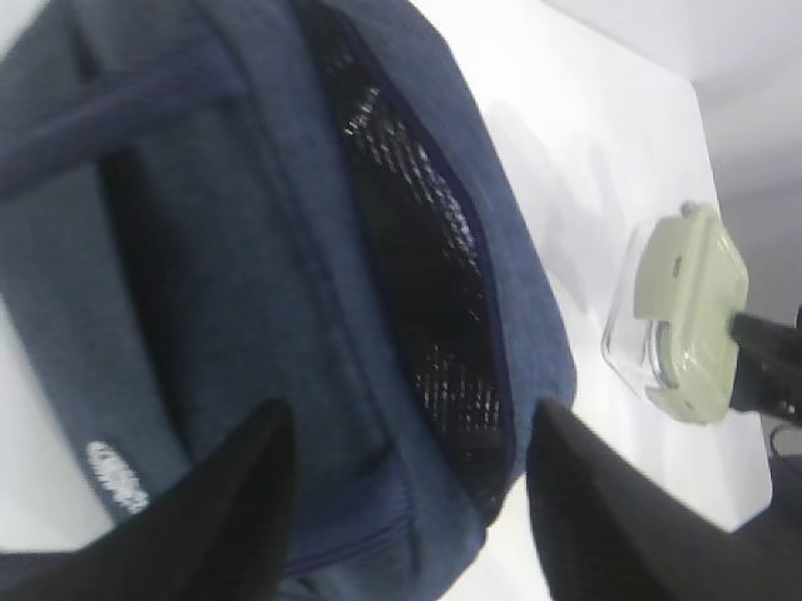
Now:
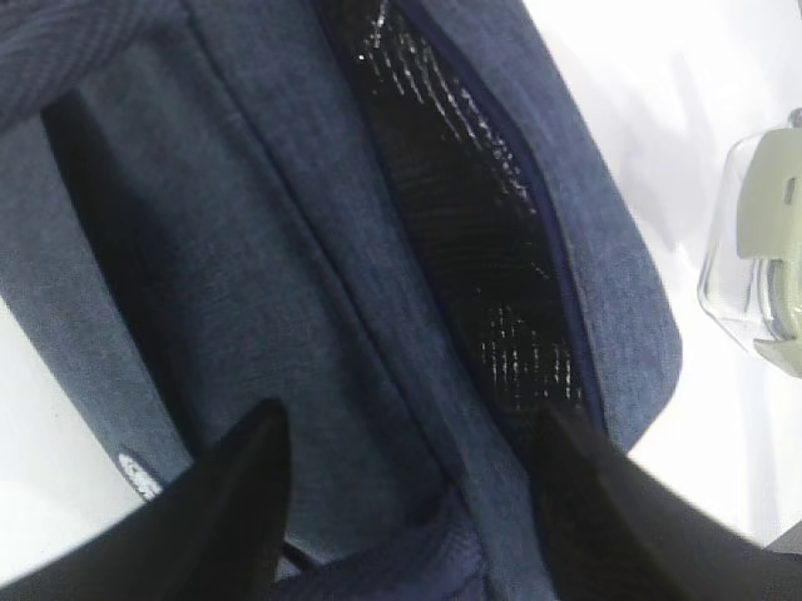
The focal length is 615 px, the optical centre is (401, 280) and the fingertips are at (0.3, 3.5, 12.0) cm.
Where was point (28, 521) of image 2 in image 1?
out of view
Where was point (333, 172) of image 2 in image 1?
[329, 210]
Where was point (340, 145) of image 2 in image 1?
[333, 192]
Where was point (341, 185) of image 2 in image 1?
[332, 221]
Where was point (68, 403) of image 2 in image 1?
[42, 398]
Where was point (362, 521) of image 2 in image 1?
[322, 477]
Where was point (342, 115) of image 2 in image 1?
[336, 170]
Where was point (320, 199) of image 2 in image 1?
[319, 227]
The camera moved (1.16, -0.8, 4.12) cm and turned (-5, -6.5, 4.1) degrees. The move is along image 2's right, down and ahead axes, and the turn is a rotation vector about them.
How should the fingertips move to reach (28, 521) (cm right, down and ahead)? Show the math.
Match in image 1: out of view, so can't triangulate
Depth ≈ 23.3 cm
Right of the camera = (x - centre x) * depth / focal length = (28 - 401) * 23.3 / 615 = -14.1 cm
Down from the camera = (y - centre y) * depth / focal length = (521 - 280) * 23.3 / 615 = 9.1 cm
Offset = (right, down, depth) - fingertips = (-14.1, 9.1, 23.3) - (0.3, 3.5, 12.0) = (-14.4, 5.6, 11.3) cm
Between the fingers? no
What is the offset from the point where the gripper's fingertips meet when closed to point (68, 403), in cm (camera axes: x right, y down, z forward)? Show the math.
Match in image 1: (42, 398)
Lens distortion: small
Without the rotation = (42, 398) rotated by (5, 6.5, -4.1) degrees = (141, 359)
Parallax in x = 141 - 68 = 73 px
Pixels from centre = 141 - 401 = -260 px
Depth = (focal length * move right - pixels from centre * move ahead) / parallax = (615 * 1.16 - (-260) * 4.12) / 73 = (713.4 - (-1071.2)) / 73 = 1784.6 / 73 = 24.4 cm
Right of the camera = (x - centre x) * depth / focal length = (68 - 401) * 24.4 / 615 = -13.2 cm
Down from the camera = (y - centre y) * depth / focal length = (403 - 280) * 24.4 / 615 = 4.9 cm
Offset = (right, down, depth) - fingertips = (-13.2, 4.9, 24.4) - (0.3, 3.5, 12.0) = (-13.5, 1.4, 12.4) cm
Between the fingers? no
